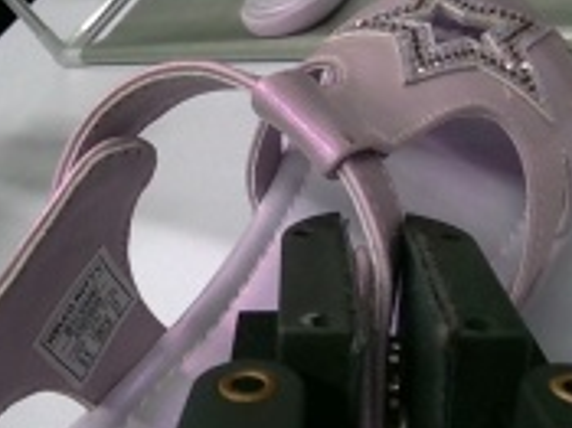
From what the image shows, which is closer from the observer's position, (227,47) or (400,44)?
(400,44)

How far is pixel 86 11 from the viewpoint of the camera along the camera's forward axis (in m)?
0.53

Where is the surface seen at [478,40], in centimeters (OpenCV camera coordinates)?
(4.0, -3.5, 14.5)

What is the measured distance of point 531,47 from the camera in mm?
149

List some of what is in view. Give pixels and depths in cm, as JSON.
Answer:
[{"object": "star-decorated sandal", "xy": [465, 93], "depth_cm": 13.2}]

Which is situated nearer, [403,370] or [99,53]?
[403,370]

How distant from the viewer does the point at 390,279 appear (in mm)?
95

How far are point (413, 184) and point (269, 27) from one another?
20.0cm

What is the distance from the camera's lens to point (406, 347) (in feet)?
0.29

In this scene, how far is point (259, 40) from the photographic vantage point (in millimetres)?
348

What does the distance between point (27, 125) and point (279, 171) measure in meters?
0.34

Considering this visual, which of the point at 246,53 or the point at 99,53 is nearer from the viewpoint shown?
the point at 246,53

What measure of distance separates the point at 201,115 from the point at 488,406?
0.29m

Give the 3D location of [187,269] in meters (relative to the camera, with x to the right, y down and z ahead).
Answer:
(-0.038, 0.022, 0.278)

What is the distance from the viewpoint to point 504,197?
0.16 meters

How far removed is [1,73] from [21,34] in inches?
2.08

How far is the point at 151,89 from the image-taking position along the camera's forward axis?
138mm

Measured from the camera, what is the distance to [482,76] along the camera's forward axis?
5.38 inches
